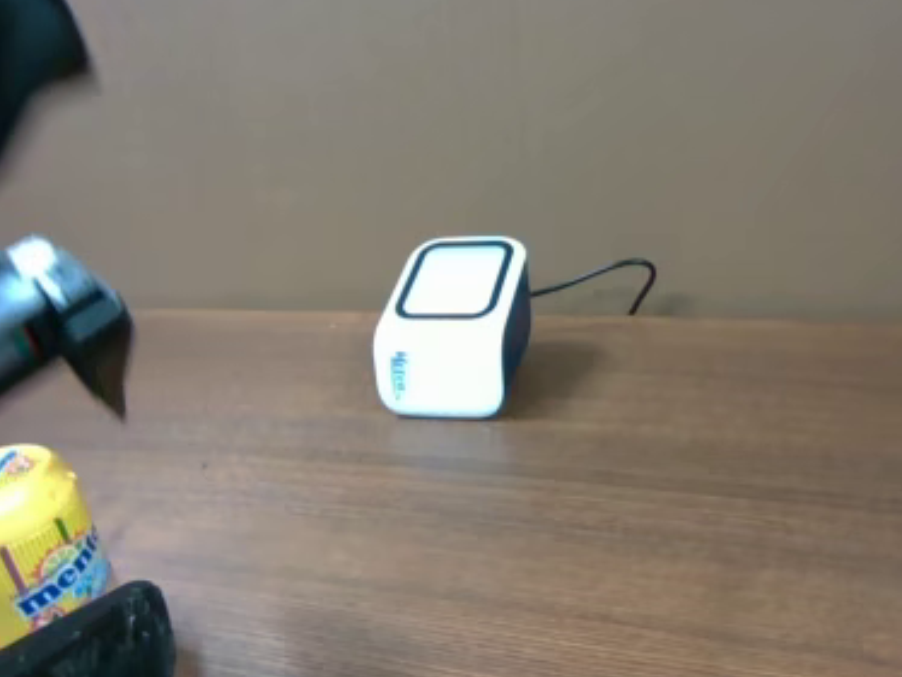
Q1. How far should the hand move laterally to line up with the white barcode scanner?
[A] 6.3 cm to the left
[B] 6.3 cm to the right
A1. A

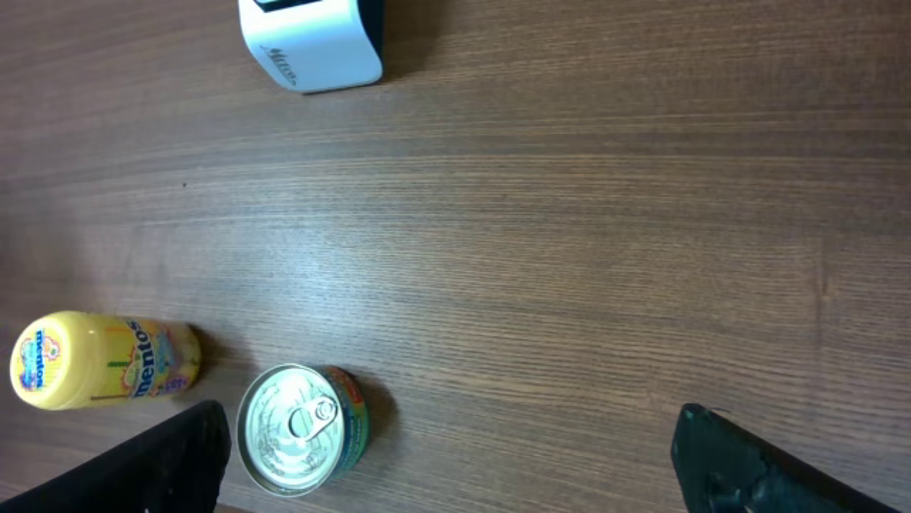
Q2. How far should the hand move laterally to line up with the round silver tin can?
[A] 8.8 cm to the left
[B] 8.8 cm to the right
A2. A

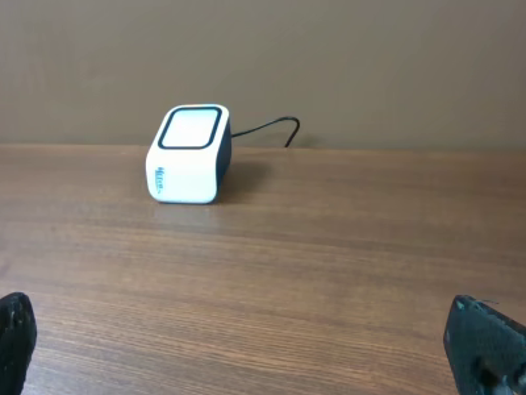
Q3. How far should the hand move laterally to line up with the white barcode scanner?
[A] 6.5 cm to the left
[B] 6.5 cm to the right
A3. A

